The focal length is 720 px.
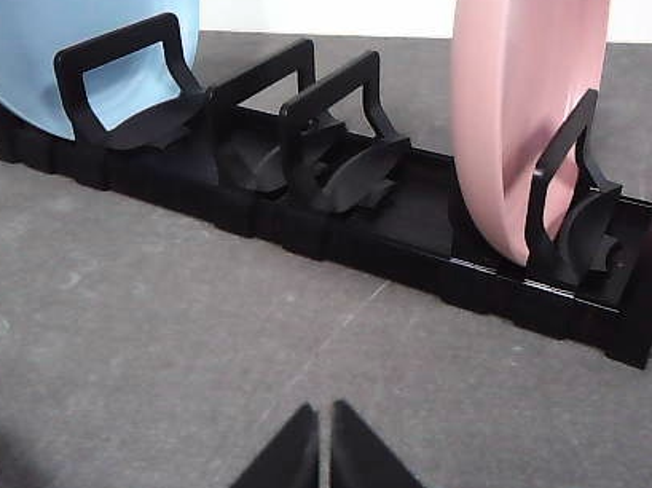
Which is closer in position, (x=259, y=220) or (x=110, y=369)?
(x=110, y=369)

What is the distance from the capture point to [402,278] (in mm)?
356

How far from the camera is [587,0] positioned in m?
0.391

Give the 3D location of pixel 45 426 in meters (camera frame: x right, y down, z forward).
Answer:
(-0.108, 0.070, 0.277)

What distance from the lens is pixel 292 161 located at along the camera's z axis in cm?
36.6

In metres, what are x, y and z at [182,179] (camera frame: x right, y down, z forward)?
(-0.080, -0.036, 0.400)

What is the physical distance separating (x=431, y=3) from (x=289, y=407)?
0.501 metres

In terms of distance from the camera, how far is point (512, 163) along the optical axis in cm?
35.8

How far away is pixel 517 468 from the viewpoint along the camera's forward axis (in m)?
0.262

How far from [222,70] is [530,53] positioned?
0.315 metres

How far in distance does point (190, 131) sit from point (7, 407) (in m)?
0.247

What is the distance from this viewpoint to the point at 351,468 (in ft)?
0.325

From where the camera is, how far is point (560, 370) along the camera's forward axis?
0.306 meters

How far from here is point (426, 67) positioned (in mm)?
625

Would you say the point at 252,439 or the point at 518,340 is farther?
the point at 518,340

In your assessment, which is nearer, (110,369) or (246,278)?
(110,369)

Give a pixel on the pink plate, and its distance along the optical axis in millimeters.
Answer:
(530, 42), 362 millimeters

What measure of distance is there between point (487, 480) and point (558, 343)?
8.8 centimetres
